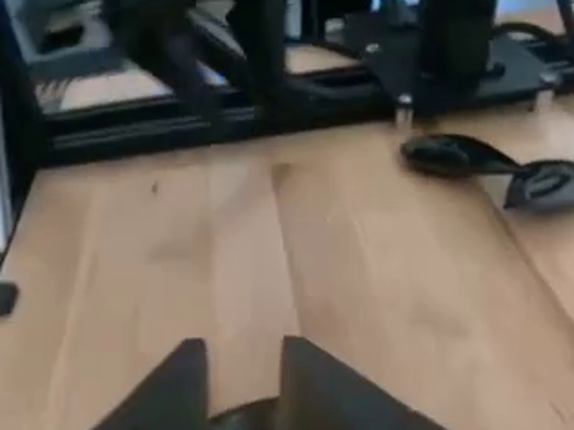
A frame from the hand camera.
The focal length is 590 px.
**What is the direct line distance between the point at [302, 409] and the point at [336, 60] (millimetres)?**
about 522 millimetres

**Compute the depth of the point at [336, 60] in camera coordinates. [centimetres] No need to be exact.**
about 58 centimetres

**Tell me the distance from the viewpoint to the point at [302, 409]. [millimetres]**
about 90 millimetres

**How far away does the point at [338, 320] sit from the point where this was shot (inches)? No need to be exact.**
about 13 inches

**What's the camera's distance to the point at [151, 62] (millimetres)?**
about 302 millimetres

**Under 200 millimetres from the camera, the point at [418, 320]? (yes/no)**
no

